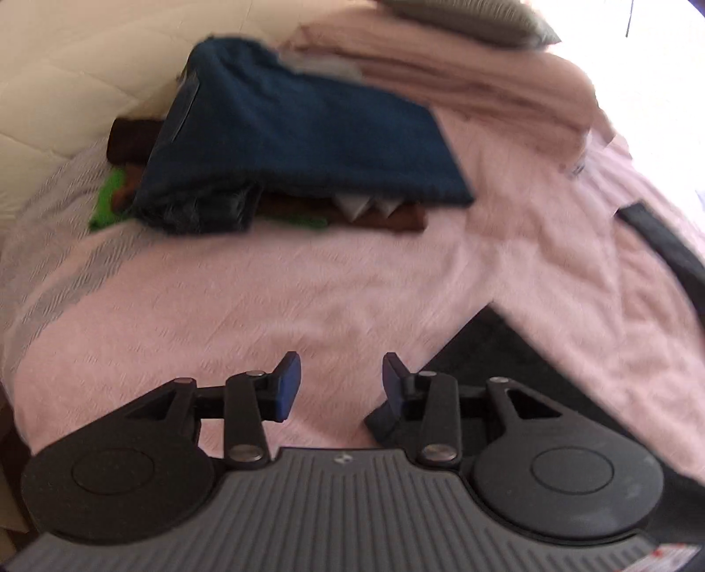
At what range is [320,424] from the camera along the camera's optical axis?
196 mm

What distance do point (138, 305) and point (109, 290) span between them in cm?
4.6

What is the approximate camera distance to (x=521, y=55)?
45.7cm

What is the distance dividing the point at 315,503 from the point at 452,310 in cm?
23.5

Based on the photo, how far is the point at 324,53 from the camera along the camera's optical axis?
0.590 meters

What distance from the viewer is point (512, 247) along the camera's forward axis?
1.096 feet

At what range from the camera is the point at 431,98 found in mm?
557

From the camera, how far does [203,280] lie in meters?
0.272

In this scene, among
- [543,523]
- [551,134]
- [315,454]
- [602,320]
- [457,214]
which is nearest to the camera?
[543,523]

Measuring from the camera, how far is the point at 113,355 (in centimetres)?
21.3

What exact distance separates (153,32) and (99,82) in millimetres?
184

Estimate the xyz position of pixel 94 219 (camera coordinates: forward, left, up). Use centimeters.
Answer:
(30.7, 29.8, 7.9)

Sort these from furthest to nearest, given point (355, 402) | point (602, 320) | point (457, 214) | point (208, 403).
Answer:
point (457, 214) → point (602, 320) → point (355, 402) → point (208, 403)

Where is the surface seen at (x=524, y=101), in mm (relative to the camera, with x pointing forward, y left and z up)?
(475, -338, 342)

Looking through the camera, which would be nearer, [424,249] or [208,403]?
[208,403]

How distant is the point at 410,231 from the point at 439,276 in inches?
2.86

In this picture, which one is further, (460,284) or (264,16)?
(264,16)

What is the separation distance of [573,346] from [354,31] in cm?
71.3

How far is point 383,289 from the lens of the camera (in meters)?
0.278

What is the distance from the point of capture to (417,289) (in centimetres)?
28.0

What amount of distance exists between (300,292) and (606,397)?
29.3cm

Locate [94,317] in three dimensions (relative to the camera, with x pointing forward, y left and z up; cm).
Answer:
(23.5, 22.5, -3.0)

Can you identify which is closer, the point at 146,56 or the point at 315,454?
the point at 315,454
